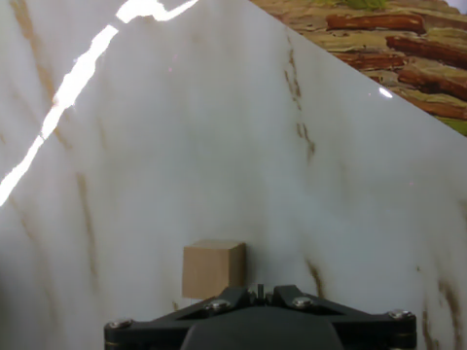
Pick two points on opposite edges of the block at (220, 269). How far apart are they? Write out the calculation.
Actual size: about 4.1 cm
Opposite edges: (183, 269), (246, 269)
Size in pixels = 246 - 183 = 63 px
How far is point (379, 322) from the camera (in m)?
0.12
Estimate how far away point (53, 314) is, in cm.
31.8
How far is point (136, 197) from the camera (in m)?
0.31
